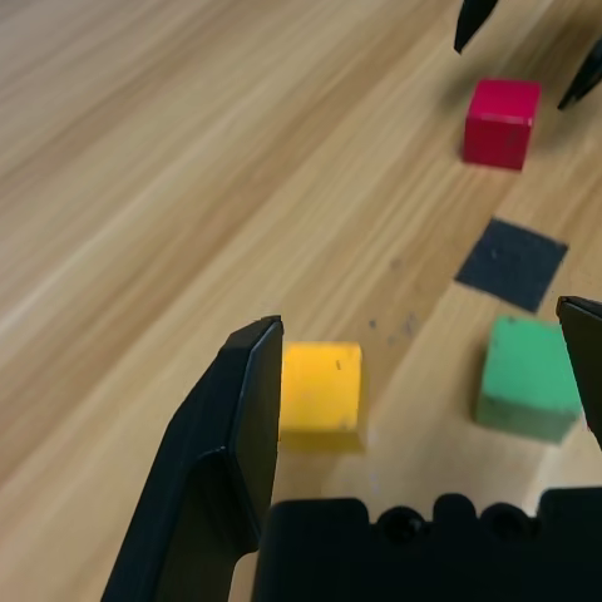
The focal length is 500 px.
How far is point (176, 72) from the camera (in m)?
0.430
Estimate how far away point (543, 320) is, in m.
0.264
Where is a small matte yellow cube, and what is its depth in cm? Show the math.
Pixel: (321, 388)
Opposite edges: (323, 341), (323, 450)
Span in pixels = 450 - 341 = 109 px
Real span ≈ 4.9 cm
Depth = focal length × real span / span in pixels = 500 × 4.9 / 109 = 22.5 cm
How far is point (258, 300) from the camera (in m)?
0.290
